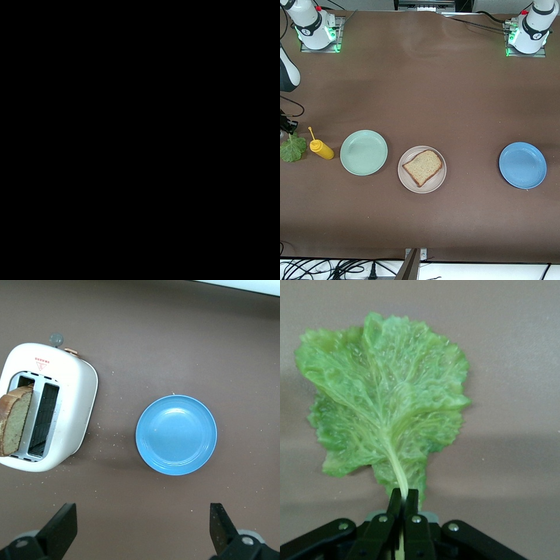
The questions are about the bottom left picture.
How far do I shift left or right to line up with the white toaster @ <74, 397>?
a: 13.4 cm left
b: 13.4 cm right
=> a
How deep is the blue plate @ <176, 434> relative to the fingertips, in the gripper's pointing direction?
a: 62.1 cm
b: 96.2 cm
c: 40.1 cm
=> c
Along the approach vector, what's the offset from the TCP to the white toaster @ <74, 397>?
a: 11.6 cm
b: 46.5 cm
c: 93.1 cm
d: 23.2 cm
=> d
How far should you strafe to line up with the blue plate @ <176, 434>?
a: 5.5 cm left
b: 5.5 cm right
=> b
